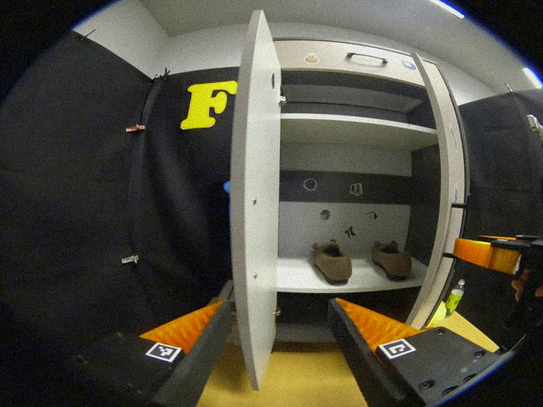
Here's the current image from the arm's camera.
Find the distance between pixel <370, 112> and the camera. 623 millimeters
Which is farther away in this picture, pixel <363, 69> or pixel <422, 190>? pixel <422, 190>
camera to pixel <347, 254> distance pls 492 millimeters
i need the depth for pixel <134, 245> 784 millimeters
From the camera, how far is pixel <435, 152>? 454 millimeters
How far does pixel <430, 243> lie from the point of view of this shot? 473 millimeters
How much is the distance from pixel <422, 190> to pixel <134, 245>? 1207 millimeters
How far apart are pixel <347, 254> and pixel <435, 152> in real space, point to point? 447 millimeters
